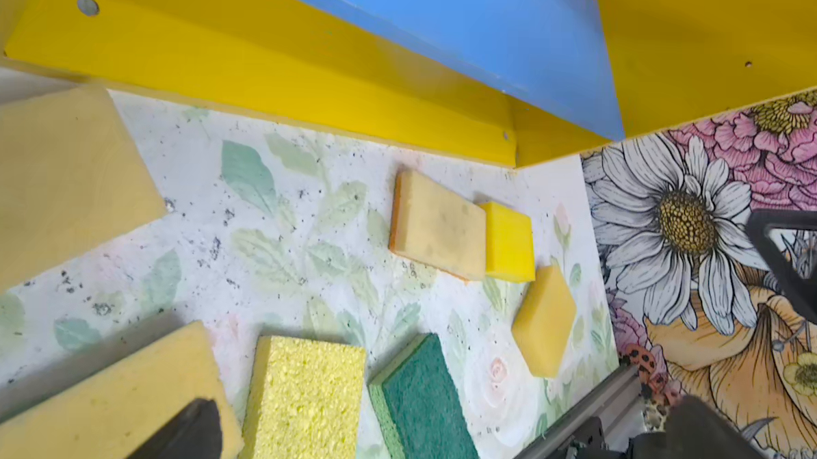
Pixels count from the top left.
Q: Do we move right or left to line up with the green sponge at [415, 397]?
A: left
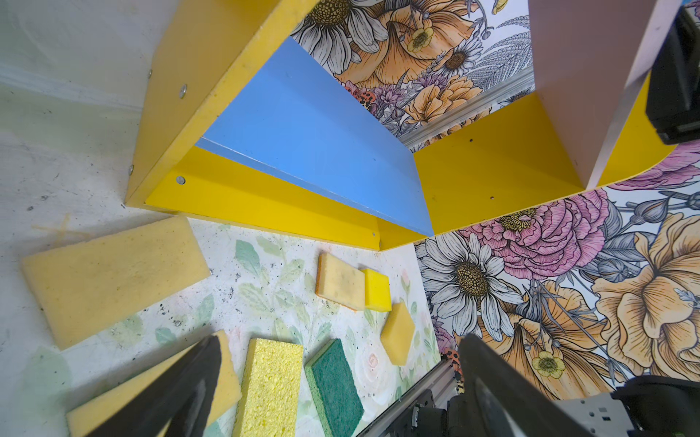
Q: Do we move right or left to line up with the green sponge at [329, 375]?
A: left
